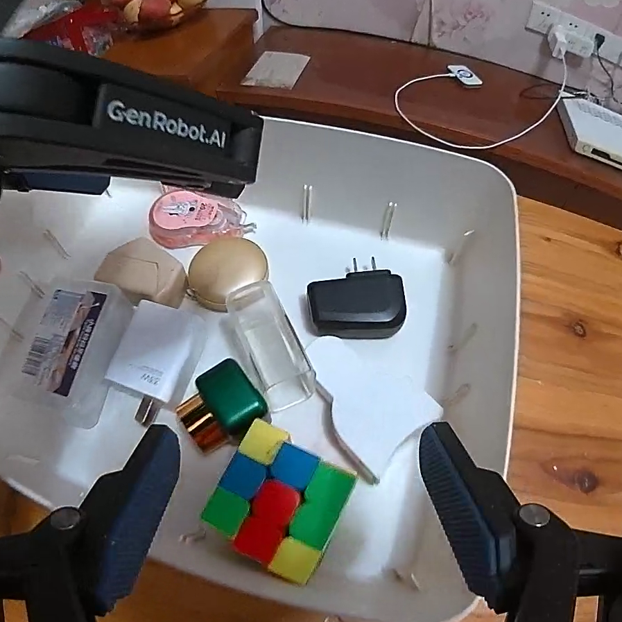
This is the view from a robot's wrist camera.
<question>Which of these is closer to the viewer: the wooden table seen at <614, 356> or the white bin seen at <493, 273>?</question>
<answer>The white bin</answer>
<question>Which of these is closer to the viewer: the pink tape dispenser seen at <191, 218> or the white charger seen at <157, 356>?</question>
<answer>The white charger</answer>
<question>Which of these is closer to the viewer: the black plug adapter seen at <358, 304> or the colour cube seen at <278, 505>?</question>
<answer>The colour cube</answer>
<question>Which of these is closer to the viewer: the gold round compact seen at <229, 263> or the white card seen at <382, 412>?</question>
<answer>The white card</answer>
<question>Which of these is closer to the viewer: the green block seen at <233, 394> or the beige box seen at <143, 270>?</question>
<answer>The green block</answer>
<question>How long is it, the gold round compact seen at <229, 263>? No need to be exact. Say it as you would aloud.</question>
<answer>Six centimetres</answer>
